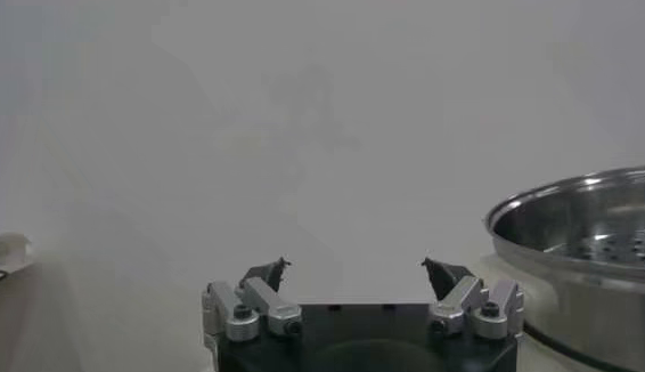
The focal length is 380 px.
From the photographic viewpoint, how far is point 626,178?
1.294 feet

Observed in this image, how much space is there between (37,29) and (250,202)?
0.421 m

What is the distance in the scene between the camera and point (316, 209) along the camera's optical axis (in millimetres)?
646

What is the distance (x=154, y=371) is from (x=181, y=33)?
587 mm

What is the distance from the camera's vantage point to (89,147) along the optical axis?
616mm

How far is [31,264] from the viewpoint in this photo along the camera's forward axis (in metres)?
0.632

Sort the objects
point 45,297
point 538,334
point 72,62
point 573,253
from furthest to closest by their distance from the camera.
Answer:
point 45,297 → point 72,62 → point 573,253 → point 538,334

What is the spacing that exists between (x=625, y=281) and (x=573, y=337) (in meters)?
0.058

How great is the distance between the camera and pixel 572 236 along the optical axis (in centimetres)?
39.9

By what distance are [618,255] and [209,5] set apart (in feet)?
2.093

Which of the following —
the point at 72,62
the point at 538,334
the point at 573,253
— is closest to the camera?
the point at 538,334

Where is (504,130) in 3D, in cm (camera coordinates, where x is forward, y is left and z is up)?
(63.4, -31.5, 9.5)

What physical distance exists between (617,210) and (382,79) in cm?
37.5

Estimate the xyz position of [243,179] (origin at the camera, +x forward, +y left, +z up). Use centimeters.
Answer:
(63.4, 13.2, 1.1)

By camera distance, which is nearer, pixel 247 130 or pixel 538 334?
pixel 538 334

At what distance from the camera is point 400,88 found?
0.620 meters

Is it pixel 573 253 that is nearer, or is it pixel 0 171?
pixel 573 253

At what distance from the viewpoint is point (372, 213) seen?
65.1cm

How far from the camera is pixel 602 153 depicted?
0.642 metres

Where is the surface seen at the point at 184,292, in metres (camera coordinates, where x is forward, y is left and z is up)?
(0.662, 0.241, -0.185)

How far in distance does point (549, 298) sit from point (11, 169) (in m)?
0.758

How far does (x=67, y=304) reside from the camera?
65.7cm
